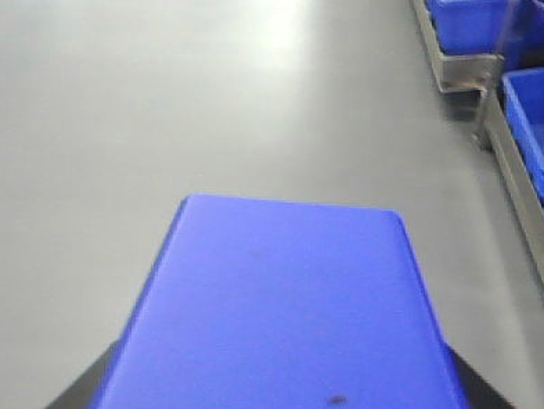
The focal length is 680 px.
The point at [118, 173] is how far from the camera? About 1.87 m.
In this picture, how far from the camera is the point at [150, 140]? Depth: 2.00 m.
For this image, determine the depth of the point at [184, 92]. 2.23 m.
